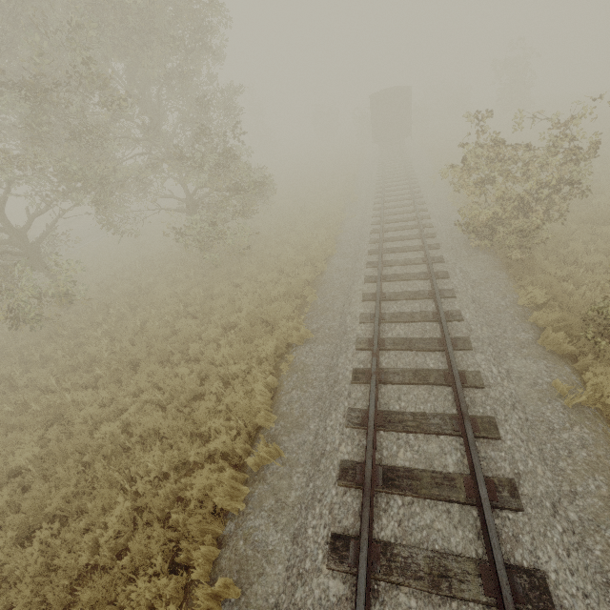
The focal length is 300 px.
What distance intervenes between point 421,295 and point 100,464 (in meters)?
8.36

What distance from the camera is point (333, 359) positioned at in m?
7.33

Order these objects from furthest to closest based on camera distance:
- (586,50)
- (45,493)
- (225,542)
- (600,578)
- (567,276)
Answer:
(586,50)
(567,276)
(45,493)
(225,542)
(600,578)

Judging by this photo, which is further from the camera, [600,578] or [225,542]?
[225,542]

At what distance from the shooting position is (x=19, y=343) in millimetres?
11281

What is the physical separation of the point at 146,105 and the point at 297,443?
1473cm

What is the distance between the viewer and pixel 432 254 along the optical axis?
10.4 m

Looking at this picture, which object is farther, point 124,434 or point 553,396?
point 124,434

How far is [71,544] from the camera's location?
17.7 ft

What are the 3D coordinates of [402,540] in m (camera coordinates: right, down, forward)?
(1.30, 3.13, 4.04)

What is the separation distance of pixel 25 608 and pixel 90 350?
21.7ft

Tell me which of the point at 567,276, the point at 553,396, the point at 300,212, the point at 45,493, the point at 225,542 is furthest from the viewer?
the point at 300,212

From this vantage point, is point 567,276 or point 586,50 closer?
point 567,276

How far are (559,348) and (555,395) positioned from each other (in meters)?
1.43

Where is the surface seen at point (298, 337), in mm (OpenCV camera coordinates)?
(-167, 887, 8227)

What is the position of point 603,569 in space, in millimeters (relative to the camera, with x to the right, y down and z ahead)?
(3502, 3100, 3574)

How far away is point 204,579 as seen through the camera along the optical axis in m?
4.34

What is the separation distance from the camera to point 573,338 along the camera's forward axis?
22.3ft

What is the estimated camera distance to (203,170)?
11.4 m

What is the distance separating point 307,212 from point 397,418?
15.9m

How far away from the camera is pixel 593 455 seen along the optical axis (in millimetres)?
4586
